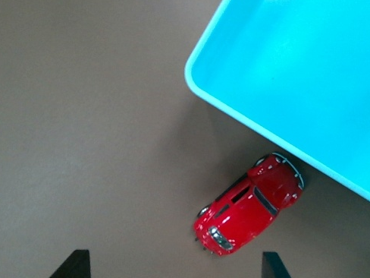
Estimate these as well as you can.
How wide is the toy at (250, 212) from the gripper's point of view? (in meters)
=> 0.046 meters
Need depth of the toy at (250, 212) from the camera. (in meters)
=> 0.250 meters
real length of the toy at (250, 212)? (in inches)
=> 4.4 inches
